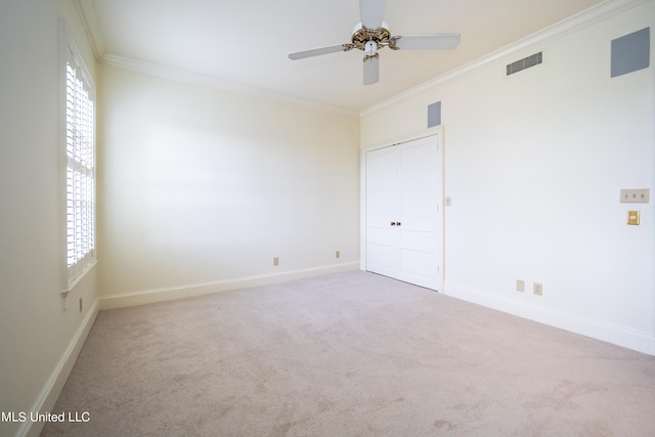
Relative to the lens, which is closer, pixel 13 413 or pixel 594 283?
pixel 13 413

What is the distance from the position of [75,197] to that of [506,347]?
373 cm

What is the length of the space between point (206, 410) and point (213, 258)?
2.53 m

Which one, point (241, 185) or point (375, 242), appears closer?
point (241, 185)

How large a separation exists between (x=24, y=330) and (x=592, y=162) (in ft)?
13.7

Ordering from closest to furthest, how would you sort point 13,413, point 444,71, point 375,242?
point 13,413
point 444,71
point 375,242

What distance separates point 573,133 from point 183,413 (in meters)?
3.81

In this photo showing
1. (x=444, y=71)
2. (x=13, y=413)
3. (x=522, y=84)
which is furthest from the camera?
(x=444, y=71)

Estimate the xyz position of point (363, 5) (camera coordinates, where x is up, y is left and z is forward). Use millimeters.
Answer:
(1369, -234, 1873)

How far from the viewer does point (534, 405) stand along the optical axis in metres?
1.71

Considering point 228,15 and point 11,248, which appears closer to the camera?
point 11,248

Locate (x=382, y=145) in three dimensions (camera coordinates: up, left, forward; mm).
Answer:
(1219, -919, 4887)

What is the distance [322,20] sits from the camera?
2680 millimetres

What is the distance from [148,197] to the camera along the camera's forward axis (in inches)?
140

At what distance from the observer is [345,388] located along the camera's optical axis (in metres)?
1.88

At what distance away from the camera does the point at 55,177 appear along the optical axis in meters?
1.93

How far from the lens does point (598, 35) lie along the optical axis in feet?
8.42

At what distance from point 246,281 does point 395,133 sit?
3.25 m

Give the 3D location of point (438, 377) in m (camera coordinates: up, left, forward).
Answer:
(-1.09, -0.76, 2.00)

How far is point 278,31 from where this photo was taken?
284cm

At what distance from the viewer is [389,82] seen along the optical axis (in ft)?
13.1

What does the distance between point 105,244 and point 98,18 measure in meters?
2.26

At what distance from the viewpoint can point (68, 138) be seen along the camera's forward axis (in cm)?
217
